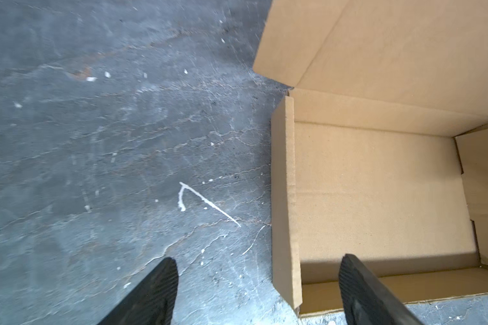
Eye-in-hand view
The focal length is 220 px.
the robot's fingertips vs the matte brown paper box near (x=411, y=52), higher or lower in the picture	Lower
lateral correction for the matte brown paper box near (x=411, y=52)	Right
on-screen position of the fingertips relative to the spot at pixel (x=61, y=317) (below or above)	Above
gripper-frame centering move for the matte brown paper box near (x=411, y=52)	Right 10.8 cm / up 7.6 cm
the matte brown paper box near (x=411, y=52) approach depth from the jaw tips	10.0 cm
